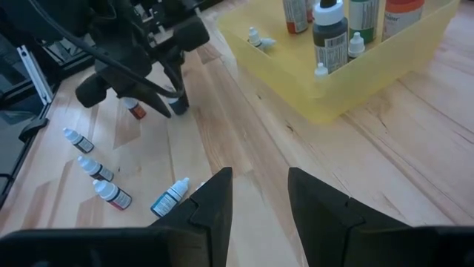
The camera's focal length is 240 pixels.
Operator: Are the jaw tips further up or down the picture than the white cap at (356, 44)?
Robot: down
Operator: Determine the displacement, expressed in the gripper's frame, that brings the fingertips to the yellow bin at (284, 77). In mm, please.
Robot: 37 mm right, 23 mm up and 164 mm forward
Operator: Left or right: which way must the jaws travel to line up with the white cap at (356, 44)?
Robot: right
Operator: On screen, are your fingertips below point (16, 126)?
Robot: yes
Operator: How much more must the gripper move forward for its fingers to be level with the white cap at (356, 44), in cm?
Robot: approx. 18.4 cm
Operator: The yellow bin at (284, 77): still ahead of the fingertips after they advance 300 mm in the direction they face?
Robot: no
